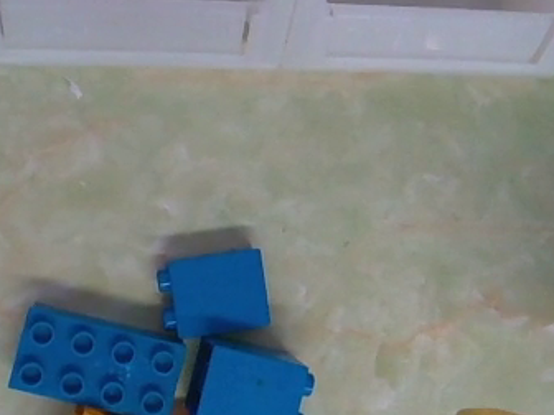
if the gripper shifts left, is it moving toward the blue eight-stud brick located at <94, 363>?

Yes.

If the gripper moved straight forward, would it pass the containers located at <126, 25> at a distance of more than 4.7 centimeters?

No.

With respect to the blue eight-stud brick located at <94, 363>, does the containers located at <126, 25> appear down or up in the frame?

Up.

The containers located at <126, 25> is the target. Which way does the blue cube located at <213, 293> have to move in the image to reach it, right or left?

Left.

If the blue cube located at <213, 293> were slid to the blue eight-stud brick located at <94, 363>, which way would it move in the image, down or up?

Down.

